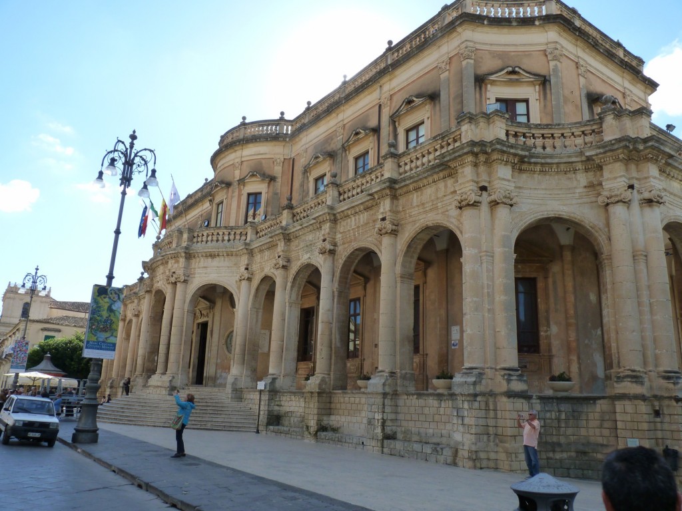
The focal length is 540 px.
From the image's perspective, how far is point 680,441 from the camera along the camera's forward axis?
37.5 feet

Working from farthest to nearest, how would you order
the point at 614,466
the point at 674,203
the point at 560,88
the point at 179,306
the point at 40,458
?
1. the point at 179,306
2. the point at 560,88
3. the point at 674,203
4. the point at 40,458
5. the point at 614,466

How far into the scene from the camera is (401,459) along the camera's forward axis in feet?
43.2

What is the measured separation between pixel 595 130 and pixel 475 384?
7.44 m

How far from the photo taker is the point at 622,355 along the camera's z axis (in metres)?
12.5

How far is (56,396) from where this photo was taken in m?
29.0

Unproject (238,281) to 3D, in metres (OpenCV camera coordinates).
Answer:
(-4.49, 1.13, 23.64)

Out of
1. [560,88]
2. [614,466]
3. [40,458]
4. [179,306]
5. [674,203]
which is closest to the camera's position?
[614,466]

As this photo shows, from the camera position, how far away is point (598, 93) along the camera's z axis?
1866cm

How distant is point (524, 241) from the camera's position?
16672 millimetres

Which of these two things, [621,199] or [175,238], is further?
[175,238]

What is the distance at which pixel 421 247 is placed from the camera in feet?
53.1

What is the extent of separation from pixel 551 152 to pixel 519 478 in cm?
820

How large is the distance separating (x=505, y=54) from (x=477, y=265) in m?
8.49

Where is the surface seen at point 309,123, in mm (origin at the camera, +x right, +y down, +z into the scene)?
(-1469, -6137, 25000)

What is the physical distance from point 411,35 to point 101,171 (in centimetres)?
1216

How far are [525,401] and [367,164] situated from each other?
11791 millimetres

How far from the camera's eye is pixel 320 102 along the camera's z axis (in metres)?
25.0

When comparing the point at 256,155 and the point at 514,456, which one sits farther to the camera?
the point at 256,155

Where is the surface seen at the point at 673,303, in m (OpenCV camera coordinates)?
(10.62, 1.54, 17.22)

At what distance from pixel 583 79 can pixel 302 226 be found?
10959 millimetres

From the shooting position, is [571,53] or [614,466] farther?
[571,53]

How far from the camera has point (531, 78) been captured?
17281 mm
